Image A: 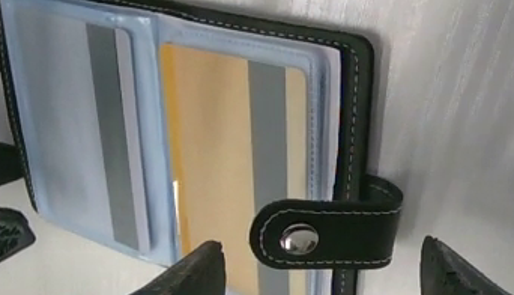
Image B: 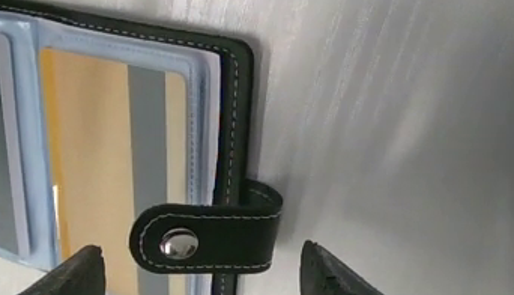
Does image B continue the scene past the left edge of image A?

no

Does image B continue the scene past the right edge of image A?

yes

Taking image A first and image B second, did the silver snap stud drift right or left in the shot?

left

